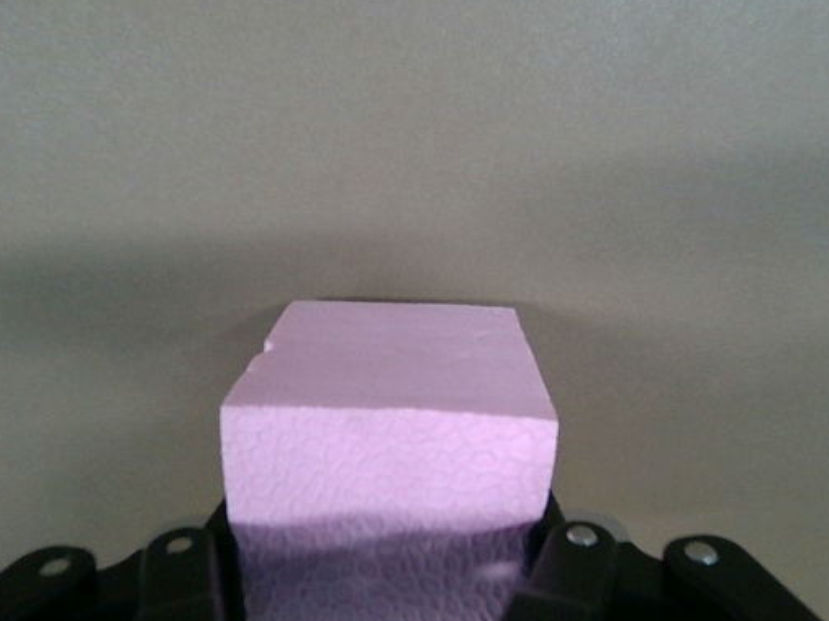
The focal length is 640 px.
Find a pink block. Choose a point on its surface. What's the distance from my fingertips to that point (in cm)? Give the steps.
Where the fingertips would meet: at (395, 472), depth ≈ 16.4 cm
Pink block: at (389, 428), depth ≈ 11.6 cm
Ahead = object depth − fingertip depth = 11.6 − 16.4 = -4.8 cm
Right of the fingertips ≈ 0.2 cm
Down from the fingertips ≈ -2.6 cm
Distance = √(ahead² + right² + down²) = √((-4.8)² + 0.2² + (-2.6)²) = 5.5 cm
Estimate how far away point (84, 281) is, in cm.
17.9
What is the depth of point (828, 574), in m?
0.200
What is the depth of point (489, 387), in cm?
12.7
